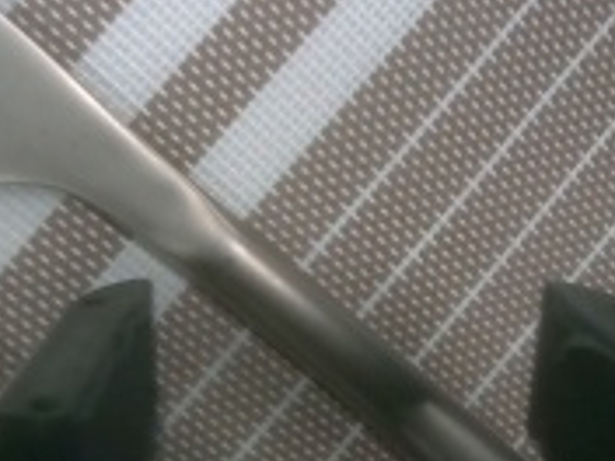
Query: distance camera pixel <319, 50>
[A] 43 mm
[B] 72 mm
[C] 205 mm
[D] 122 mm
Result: D
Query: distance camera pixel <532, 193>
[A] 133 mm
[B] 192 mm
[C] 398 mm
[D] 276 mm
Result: A
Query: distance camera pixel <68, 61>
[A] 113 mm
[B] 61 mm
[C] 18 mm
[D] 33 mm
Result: A
